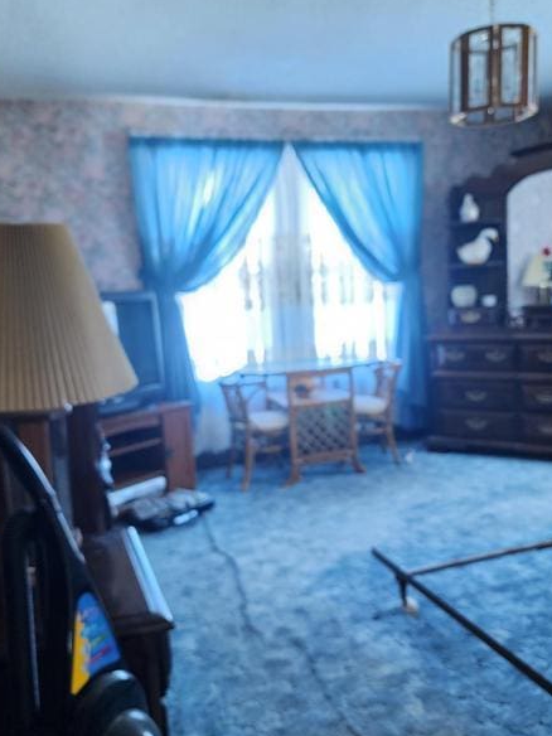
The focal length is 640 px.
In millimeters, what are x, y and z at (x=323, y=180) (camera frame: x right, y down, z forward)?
(329, -1296, 4471)

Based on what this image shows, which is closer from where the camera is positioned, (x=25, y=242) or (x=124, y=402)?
(x=25, y=242)

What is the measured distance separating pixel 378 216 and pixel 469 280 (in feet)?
2.81

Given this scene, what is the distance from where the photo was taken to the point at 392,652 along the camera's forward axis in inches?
85.9

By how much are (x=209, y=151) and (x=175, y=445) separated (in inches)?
76.0

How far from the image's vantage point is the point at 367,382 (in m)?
4.77

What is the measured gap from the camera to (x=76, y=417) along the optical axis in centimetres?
182

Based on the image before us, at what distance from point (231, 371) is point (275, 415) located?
1.89ft

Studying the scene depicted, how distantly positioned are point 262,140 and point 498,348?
213cm

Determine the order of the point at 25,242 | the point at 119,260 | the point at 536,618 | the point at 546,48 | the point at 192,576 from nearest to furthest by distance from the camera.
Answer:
1. the point at 25,242
2. the point at 536,618
3. the point at 192,576
4. the point at 546,48
5. the point at 119,260

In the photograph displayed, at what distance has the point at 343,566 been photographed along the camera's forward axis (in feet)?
9.40

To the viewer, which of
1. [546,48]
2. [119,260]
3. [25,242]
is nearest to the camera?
[25,242]

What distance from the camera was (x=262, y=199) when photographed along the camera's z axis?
14.3 feet

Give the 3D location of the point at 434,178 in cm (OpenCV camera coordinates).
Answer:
(119, -142, 483)

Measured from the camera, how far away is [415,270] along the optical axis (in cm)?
474

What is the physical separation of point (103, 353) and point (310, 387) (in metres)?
3.06

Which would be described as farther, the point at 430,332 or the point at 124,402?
the point at 430,332

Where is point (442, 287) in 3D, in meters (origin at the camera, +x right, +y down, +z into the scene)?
(1.30, -0.62, 4.99)

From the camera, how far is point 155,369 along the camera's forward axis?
3881mm

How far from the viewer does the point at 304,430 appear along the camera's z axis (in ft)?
15.0

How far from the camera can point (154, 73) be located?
351cm

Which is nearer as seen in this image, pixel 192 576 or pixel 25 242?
pixel 25 242

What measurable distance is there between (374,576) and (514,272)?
9.67ft
